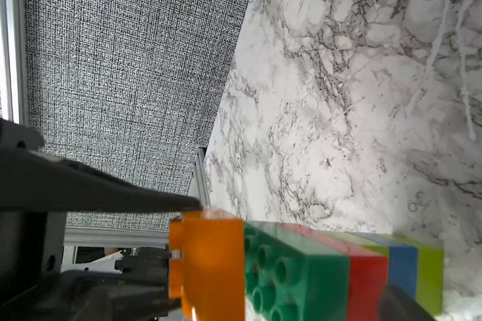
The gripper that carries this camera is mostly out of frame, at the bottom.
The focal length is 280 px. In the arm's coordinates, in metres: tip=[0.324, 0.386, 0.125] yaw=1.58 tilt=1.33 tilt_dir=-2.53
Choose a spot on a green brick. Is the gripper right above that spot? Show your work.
Green brick: pixel (297, 272)
Spot straight below the gripper: (287, 307)
Offset right in the picture ≈ 0.005 m
Offset up in the picture ≈ 0.010 m
Picture right, in the arm's axes = (cos(yaw), sin(yaw)) = (cos(1.58), sin(1.58)) = (-0.009, 1.000)
Picture up, in the arm's axes = (-sin(yaw), cos(yaw)) = (-1.000, -0.009)
Move = offset right * picture right + offset up * picture up = 0.005 * (-0.009, 1.000) + 0.010 * (-1.000, -0.009) = (-0.010, 0.005) m
Goal = tip + move = (0.324, 0.386) + (-0.010, 0.005) = (0.314, 0.391) m
Distance to move = sqrt((-0.010)^2 + 0.005^2) = 0.011 m
Lined up (within 0.02 m)? 0.011 < 0.02, so yes
